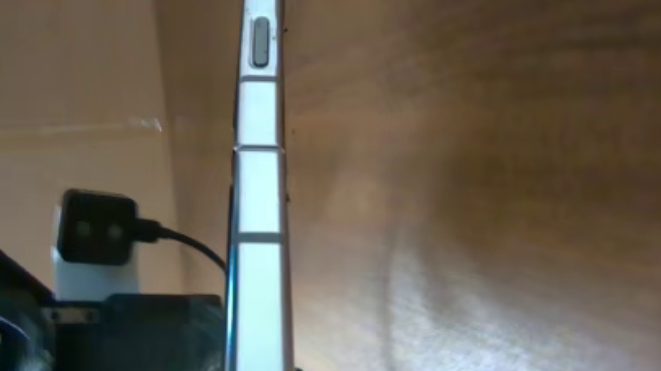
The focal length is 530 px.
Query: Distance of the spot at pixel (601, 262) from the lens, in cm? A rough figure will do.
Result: 22 cm
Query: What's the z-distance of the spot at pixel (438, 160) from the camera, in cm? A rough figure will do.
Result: 29 cm
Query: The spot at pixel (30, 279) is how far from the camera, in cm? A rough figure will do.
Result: 34 cm
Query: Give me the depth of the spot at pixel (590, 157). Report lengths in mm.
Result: 218 mm
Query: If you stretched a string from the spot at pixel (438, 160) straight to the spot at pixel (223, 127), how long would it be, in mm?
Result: 361 mm
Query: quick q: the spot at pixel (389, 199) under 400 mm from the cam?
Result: Yes
